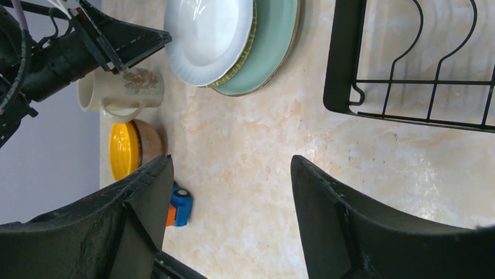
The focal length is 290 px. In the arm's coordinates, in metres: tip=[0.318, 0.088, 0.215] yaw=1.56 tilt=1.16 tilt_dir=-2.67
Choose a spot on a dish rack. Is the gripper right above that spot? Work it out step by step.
Dish rack: at (445, 84)
Spot straight below the gripper: (377, 152)
Offset right in the picture: about 0.060 m
Offset up in the picture: about 0.061 m
Picture right, in the arm's axes = (cos(yaw), sin(yaw)) = (cos(1.56), sin(1.56)) = (0.011, 1.000)
Picture up, in the arm's axes = (-sin(yaw), cos(yaw)) = (-1.000, 0.011)
Move = offset right * picture right + offset up * picture up = 0.060 * (0.011, 1.000) + 0.061 * (-1.000, 0.011) = (-0.060, 0.061) m
Goal = tip + move = (0.318, 0.088) + (-0.060, 0.061) = (0.258, 0.149) m
Distance to move = sqrt((-0.060)^2 + 0.061^2) = 0.086 m
Lined up (within 0.02 m)? 0.086 >= 0.02, so no
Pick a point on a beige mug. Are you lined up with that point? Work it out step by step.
Beige mug: at (129, 91)
Spot straight below the gripper: (377, 152)
Offset right in the picture: about -0.403 m
Offset up in the picture: about 0.102 m
Picture right, in the arm's axes = (cos(yaw), sin(yaw)) = (cos(1.56), sin(1.56)) = (0.011, 1.000)
Picture up, in the arm's axes = (-sin(yaw), cos(yaw)) = (-1.000, 0.011)
Move = offset right * picture right + offset up * picture up = -0.403 * (0.011, 1.000) + 0.102 * (-1.000, 0.011) = (-0.106, -0.402) m
Goal = tip + move = (0.318, 0.088) + (-0.106, -0.402) = (0.212, -0.314) m
Distance to move = sqrt((-0.106)^2 + (-0.402)^2) = 0.416 m
Lined up (within 0.02 m)? 0.416 >= 0.02, so no
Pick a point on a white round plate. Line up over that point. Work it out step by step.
White round plate: at (208, 17)
Spot straight below the gripper: (377, 152)
Offset right in the picture: about -0.220 m
Offset up in the picture: about 0.195 m
Picture right, in the arm's axes = (cos(yaw), sin(yaw)) = (cos(1.56), sin(1.56)) = (0.011, 1.000)
Picture up, in the arm's axes = (-sin(yaw), cos(yaw)) = (-1.000, 0.011)
Move = offset right * picture right + offset up * picture up = -0.220 * (0.011, 1.000) + 0.195 * (-1.000, 0.011) = (-0.197, -0.218) m
Goal = tip + move = (0.318, 0.088) + (-0.197, -0.218) = (0.121, -0.130) m
Distance to move = sqrt((-0.197)^2 + (-0.218)^2) = 0.294 m
Lined up before the move (within 0.02 m)? 0.294 >= 0.02, so no
